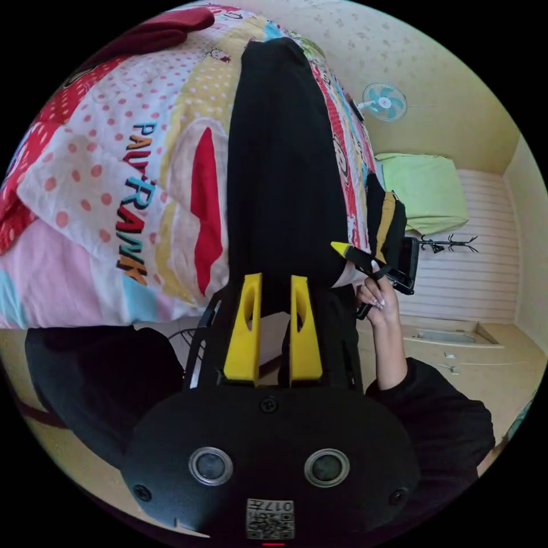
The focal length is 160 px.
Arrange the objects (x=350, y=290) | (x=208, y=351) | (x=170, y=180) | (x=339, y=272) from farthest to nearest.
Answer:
(x=350, y=290)
(x=339, y=272)
(x=170, y=180)
(x=208, y=351)

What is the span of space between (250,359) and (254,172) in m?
0.177

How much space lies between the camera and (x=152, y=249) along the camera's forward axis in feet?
0.302

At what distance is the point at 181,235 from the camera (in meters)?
0.107

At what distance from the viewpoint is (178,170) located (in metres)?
0.098

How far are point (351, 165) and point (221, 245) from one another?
60.8cm

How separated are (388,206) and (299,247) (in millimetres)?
644

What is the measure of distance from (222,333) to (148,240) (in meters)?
0.082

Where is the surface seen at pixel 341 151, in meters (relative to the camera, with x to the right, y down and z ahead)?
(0.208, -0.414, 0.396)

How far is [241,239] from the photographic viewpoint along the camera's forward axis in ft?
0.490

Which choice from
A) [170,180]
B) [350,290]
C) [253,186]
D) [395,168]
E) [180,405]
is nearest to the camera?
[180,405]

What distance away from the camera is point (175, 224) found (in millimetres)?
101

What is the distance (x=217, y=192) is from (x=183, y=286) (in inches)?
3.50

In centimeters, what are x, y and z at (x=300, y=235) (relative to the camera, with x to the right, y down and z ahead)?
(3.4, -6.2, 21.8)

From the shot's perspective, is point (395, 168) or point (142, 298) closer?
point (142, 298)

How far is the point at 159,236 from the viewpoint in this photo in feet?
0.308

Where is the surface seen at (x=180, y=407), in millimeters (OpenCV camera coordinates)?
(-35, 46, 41)

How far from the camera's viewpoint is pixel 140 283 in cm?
9.3

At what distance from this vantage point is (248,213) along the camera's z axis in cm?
15.3

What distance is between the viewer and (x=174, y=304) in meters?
0.121

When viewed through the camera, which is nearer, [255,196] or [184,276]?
[184,276]

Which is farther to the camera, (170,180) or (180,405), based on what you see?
(170,180)

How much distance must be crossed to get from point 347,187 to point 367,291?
0.335 meters
